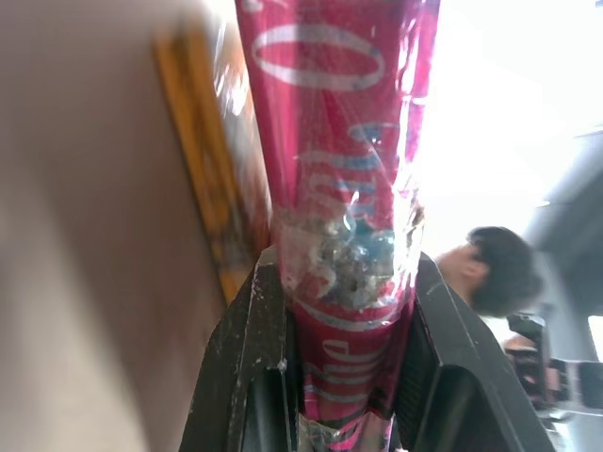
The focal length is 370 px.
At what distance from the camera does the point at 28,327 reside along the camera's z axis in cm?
7.3

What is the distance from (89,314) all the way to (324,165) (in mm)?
69

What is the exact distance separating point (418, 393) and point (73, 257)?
7.8 cm

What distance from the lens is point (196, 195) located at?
0.439 feet

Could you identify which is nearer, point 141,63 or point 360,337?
point 360,337

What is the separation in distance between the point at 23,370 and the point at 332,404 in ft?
0.197

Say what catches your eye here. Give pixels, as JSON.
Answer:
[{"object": "book", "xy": [201, 137]}]

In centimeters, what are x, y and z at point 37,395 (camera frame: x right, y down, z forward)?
(-5.3, 3.4, 7.3)

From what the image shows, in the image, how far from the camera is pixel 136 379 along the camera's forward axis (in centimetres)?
9.8

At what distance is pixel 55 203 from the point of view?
8.0cm

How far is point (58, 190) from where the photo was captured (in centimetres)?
8.2

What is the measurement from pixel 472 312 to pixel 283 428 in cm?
3.8

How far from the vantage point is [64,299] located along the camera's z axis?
0.266 ft

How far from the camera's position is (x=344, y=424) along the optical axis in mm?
73

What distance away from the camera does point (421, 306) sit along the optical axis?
0.064m

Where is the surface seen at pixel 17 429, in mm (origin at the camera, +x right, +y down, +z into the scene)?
(-54, 38, 69)

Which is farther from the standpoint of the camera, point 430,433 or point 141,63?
point 141,63
